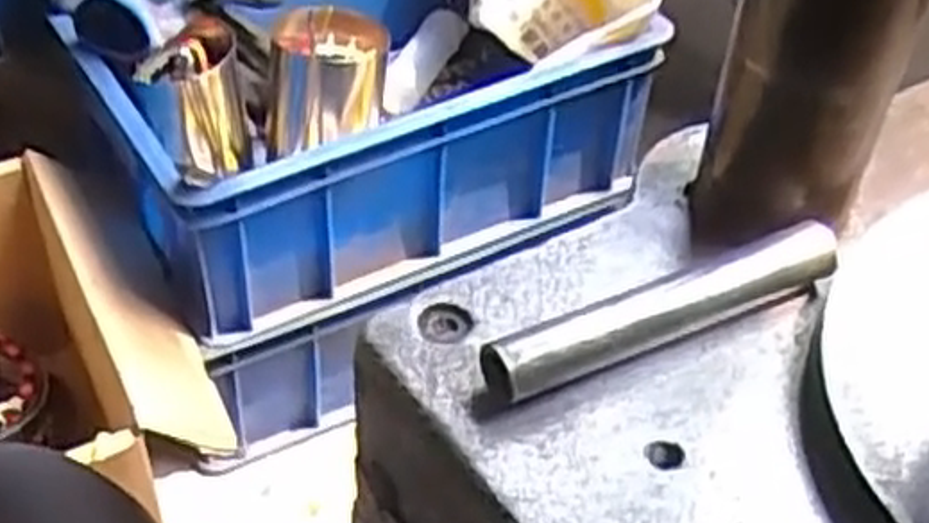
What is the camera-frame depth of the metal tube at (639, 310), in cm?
46.6
